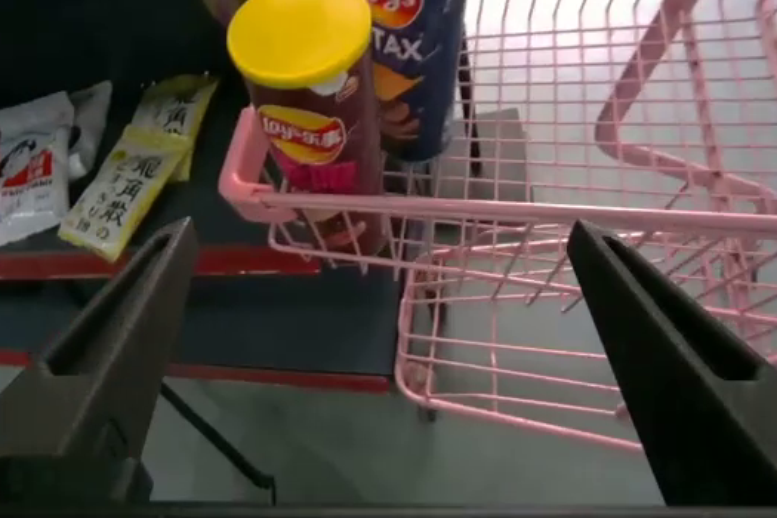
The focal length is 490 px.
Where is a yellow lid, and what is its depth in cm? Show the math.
Position in the image: (301, 24)
Edges: (228, 37), (369, 37)
Size in the image = 369 - 228 = 141 px
Physical size ≈ 6.7 cm
Distance from the camera = focal length × physical size / size in the image = 490 × 6.7 / 141 = 23.3 cm
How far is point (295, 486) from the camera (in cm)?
91.5
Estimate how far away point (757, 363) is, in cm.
7.7
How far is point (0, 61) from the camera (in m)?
0.763
